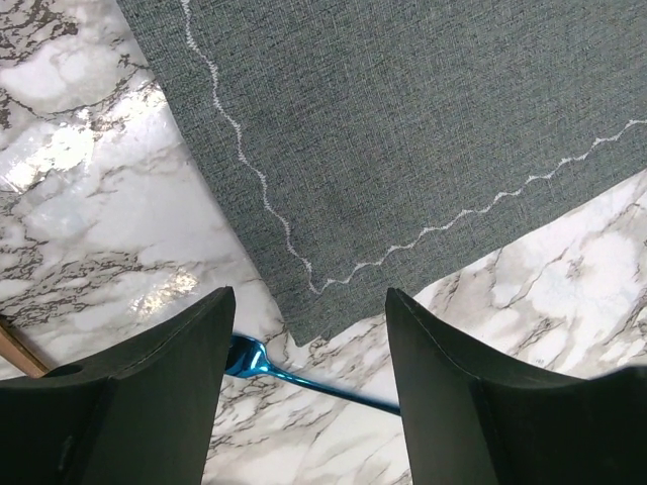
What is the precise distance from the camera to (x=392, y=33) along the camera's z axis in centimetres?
17.0

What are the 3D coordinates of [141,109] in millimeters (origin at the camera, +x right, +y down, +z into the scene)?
(-73, -54, 154)

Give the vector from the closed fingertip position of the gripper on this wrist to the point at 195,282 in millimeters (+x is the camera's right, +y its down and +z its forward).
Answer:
(-55, -2, 36)

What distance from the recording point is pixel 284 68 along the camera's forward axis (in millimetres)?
163

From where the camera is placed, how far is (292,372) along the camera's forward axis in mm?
219

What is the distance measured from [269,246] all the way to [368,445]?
6.13 inches

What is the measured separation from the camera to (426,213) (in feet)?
0.68

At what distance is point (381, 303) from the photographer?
21.8 centimetres

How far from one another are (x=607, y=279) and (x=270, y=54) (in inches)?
10.05

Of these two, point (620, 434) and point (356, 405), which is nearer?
point (620, 434)

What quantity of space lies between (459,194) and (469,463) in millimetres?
161

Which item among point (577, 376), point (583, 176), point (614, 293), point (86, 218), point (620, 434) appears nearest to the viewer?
point (620, 434)

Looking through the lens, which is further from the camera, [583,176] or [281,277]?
[583,176]

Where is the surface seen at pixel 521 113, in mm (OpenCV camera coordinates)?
(99, -68, 200)

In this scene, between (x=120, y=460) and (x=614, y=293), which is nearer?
(x=120, y=460)

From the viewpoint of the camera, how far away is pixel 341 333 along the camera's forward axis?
0.22m

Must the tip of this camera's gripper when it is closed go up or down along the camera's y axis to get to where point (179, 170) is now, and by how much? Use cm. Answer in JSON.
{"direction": "up", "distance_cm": 5.1}

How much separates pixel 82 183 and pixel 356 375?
0.17 m

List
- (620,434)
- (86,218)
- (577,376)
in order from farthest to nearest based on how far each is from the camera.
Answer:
(577,376)
(86,218)
(620,434)

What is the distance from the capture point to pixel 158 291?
7.15 inches

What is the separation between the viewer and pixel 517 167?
21.1 centimetres

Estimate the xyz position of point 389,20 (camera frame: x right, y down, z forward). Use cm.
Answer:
(2.7, -9.7, 16.8)

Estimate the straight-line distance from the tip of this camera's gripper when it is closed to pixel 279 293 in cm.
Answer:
5.2

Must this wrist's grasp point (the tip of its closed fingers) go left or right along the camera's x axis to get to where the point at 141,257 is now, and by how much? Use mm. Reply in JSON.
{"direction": "left", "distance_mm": 75}

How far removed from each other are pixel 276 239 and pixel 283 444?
130 mm

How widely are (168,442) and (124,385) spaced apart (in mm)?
27

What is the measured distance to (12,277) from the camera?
0.16 m
